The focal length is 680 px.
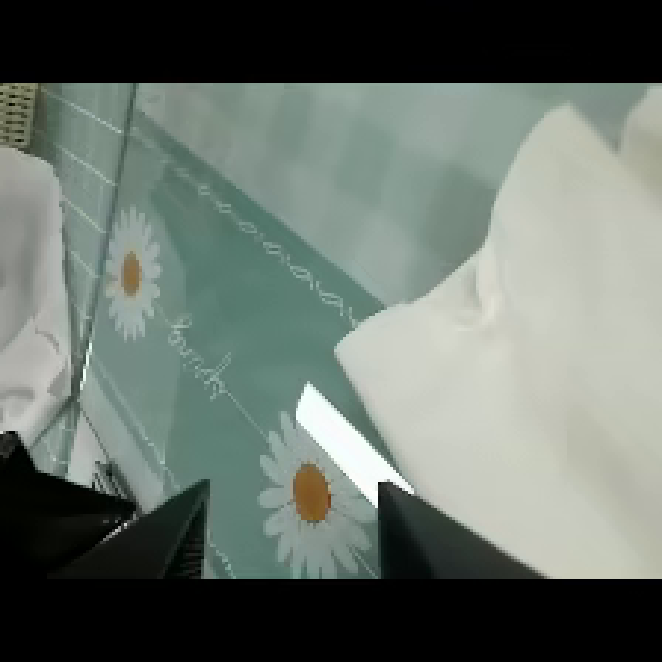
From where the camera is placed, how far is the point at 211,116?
1.792 feet

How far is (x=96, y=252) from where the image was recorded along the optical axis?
0.790m

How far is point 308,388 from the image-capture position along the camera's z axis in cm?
44.4

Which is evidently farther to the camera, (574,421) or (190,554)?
(574,421)

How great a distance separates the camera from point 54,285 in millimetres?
911

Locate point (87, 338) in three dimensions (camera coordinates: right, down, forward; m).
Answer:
(-0.242, -0.036, 0.817)

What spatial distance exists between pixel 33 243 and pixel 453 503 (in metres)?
0.785

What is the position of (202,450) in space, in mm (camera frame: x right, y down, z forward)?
(-72, 70, 573)

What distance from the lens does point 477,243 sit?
0.332m

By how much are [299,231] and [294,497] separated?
18.0 cm

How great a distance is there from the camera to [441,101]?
344 millimetres

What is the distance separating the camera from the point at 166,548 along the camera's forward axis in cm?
14.8

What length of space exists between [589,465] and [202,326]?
0.356m

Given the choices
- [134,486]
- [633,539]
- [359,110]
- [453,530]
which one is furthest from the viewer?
[134,486]

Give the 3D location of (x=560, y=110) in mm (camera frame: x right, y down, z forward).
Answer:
(117, -110, 292)

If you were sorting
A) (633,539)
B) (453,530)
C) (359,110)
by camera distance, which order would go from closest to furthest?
1. (453,530)
2. (633,539)
3. (359,110)

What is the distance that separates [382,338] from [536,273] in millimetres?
94

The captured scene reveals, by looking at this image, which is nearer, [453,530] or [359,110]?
[453,530]

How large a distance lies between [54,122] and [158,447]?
0.513 meters

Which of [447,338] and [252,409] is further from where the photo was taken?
[252,409]

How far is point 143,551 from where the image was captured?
142mm

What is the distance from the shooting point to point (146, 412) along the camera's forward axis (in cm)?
66.9
